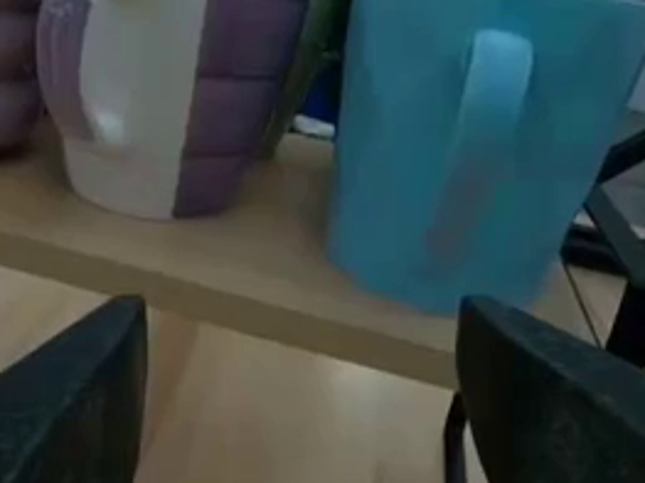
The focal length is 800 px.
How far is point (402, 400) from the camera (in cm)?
45.5
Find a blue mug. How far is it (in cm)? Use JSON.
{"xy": [493, 60], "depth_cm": 18.7}
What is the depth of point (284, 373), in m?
0.453
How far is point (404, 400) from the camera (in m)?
0.456
